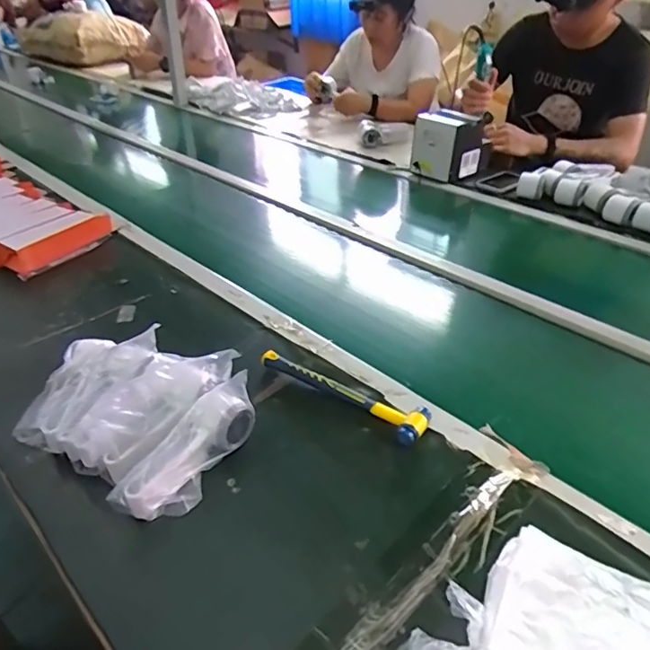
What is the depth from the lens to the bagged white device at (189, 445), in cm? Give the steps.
Edge pixels: (247, 371), (114, 508)
True size across the view ≈ 21.5 cm
Size in pixels = √((247 - 114)² + (508 - 371)²) = 191 px
Focal length ≈ 520 px
Depth = focal length × true size / size in pixels = 520 × 21.5 / 191 = 58.5 cm
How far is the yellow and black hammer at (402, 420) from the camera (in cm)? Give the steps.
Edge pixels: (260, 360), (429, 423)
True size across the view ≈ 24.0 cm
Size in pixels = √((429 - 260)² + (423 - 360)²) = 180 px
Depth = focal length × true size / size in pixels = 520 × 24.0 / 180 = 69.3 cm
